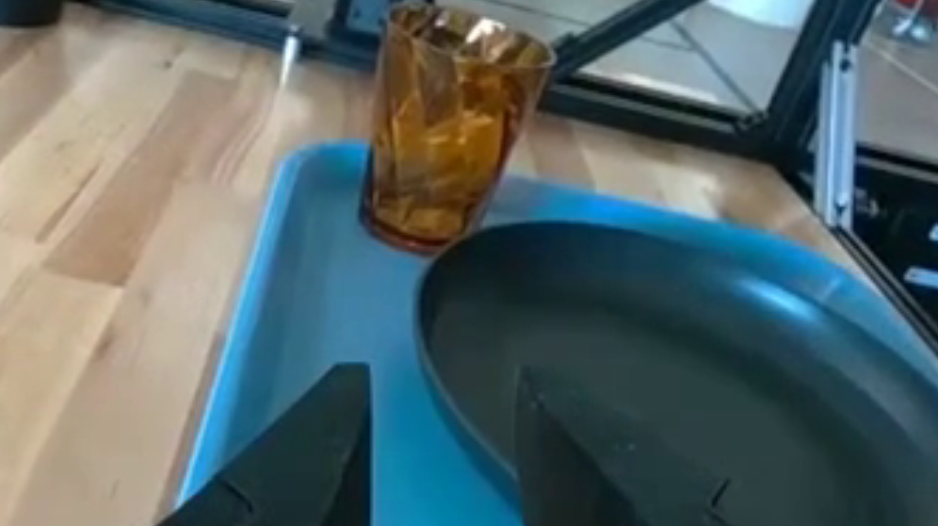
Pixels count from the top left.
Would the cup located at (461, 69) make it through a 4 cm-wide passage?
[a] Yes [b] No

b

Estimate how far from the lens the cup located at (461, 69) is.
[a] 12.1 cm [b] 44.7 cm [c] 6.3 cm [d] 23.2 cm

b

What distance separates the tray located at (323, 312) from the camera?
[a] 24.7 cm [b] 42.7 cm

b

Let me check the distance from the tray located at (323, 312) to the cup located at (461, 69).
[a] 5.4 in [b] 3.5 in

a

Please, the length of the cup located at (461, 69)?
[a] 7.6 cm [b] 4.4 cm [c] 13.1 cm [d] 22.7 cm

c

